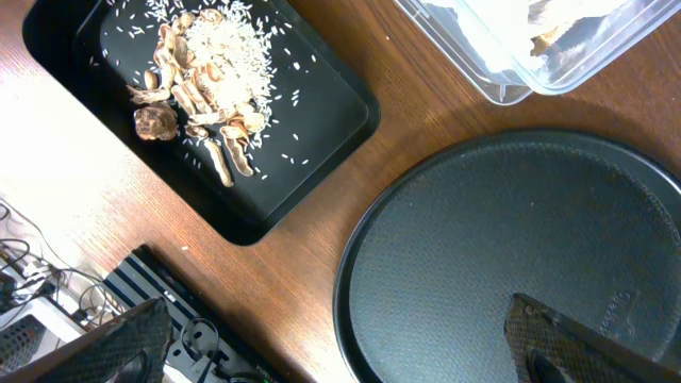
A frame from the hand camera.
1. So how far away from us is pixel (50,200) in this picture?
14.4 inches.
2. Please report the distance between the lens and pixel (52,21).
11.9 inches.
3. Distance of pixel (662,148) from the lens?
12.3 inches.
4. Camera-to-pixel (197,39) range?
12.3 inches.
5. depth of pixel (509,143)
12.3 inches.
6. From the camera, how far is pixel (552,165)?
12.5 inches.
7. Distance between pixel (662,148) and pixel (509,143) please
5.5 inches.
